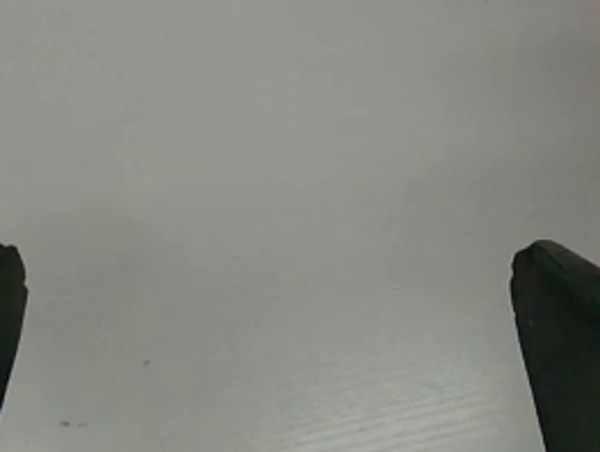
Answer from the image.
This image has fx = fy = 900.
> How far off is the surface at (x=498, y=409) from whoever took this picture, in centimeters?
It's 44.3 centimeters away.
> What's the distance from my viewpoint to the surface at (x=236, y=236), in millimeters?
Looks like 445 millimeters.
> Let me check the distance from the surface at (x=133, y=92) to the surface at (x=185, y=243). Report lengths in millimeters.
Approximately 88 millimeters.
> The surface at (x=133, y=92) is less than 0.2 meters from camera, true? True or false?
false
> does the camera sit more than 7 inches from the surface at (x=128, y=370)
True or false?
true
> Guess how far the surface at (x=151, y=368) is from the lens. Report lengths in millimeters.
Somewhere near 409 millimeters.
